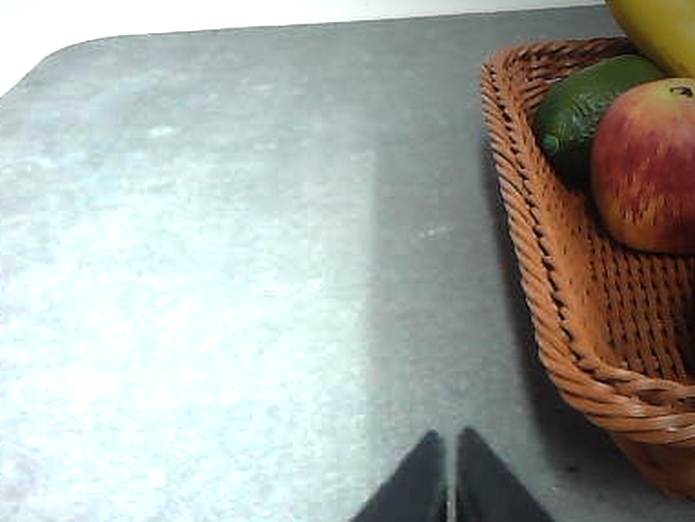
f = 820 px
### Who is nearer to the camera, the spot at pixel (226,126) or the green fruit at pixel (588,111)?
Going with the green fruit at pixel (588,111).

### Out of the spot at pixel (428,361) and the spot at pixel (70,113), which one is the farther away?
The spot at pixel (70,113) sits farther back.

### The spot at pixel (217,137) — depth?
Maybe 20.8 inches.

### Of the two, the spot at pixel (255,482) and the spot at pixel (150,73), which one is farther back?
The spot at pixel (150,73) sits farther back.

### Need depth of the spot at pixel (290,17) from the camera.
Close to 28.2 inches.

